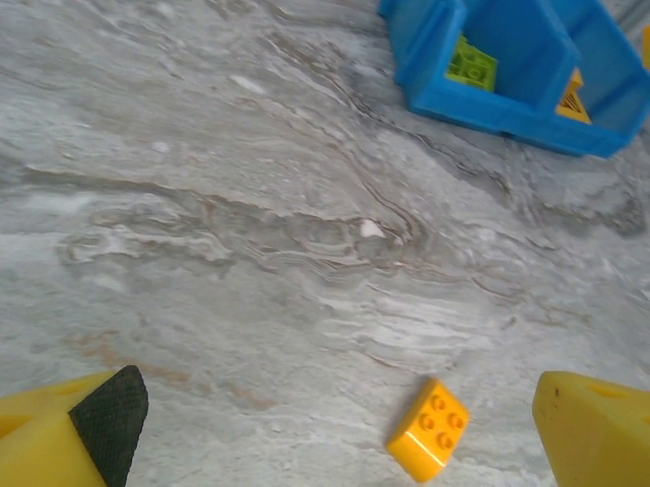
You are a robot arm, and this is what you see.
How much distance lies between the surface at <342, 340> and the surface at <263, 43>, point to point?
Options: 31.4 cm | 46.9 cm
31.4 cm
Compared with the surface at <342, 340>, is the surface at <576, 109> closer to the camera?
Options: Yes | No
No
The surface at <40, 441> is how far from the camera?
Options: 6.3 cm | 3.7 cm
6.3 cm
